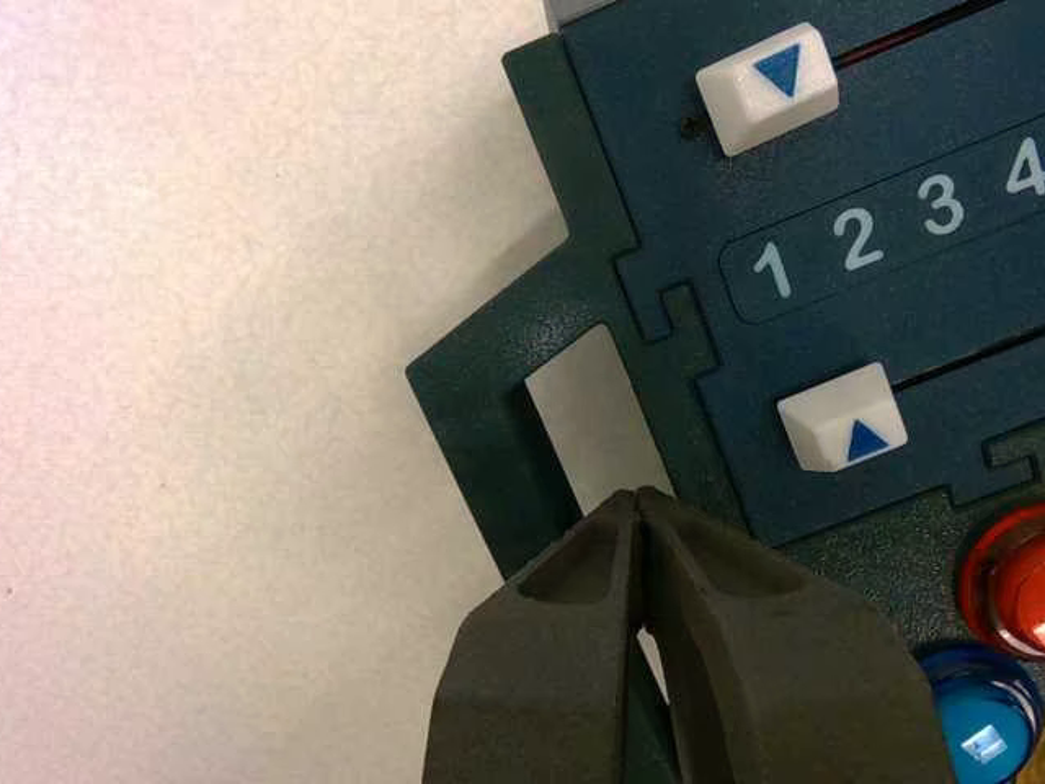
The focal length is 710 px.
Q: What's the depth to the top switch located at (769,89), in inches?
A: 4.0 in
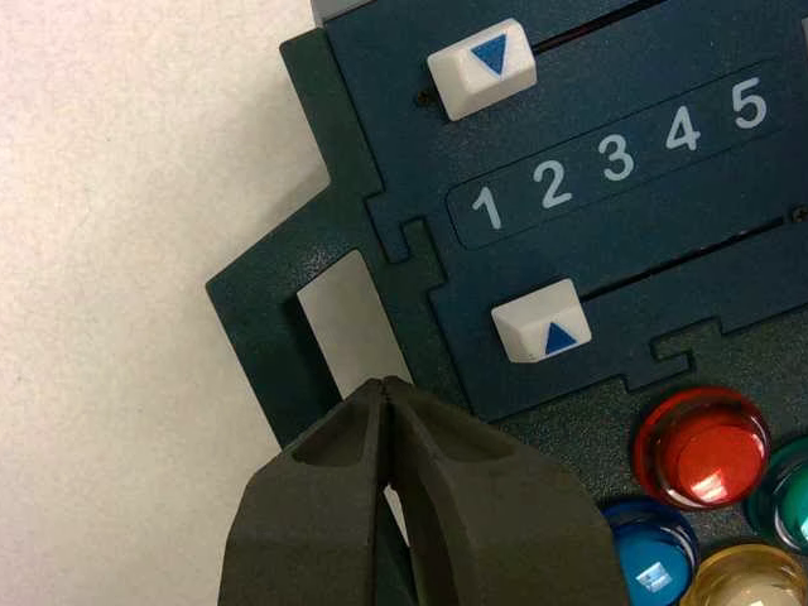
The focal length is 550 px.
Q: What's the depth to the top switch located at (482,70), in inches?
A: 4.0 in
